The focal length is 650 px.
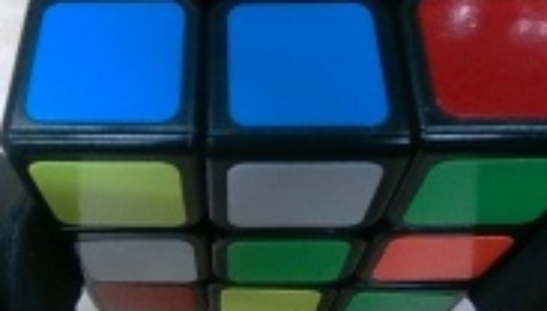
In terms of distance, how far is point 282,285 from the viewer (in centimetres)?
9.0

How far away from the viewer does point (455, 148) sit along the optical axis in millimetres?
62

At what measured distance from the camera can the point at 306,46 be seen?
6.5cm

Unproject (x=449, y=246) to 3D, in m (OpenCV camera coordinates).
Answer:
(0.021, 0.011, 0.081)

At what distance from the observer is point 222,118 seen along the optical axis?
61 millimetres

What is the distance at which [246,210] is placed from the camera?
7.0cm

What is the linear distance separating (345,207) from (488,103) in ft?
0.059

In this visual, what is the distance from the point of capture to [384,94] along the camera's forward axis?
63 millimetres

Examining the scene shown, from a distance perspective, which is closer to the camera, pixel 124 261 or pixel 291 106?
pixel 291 106

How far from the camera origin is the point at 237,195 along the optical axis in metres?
0.067

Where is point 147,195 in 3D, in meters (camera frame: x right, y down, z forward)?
(-0.013, 0.004, 0.067)

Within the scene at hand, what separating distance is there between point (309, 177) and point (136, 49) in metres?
0.021

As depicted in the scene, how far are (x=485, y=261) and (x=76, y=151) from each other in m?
0.053

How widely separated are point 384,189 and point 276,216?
0.012m

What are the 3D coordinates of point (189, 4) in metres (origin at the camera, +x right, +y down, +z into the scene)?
(-0.009, -0.016, 0.066)

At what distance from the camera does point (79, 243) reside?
7.8 cm

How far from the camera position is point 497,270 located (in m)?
0.088
